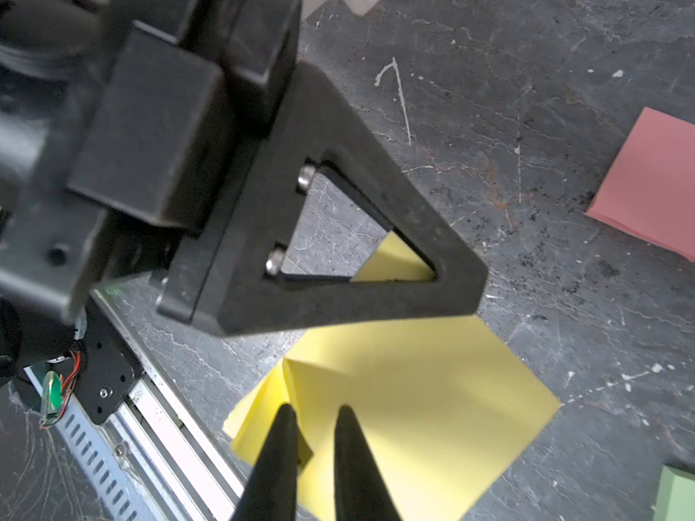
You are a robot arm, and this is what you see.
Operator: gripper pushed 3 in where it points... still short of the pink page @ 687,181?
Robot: Yes
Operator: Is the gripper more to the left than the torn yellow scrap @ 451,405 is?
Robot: Yes
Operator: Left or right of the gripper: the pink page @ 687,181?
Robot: Right
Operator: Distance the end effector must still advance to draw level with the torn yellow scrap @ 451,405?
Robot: About 13 mm
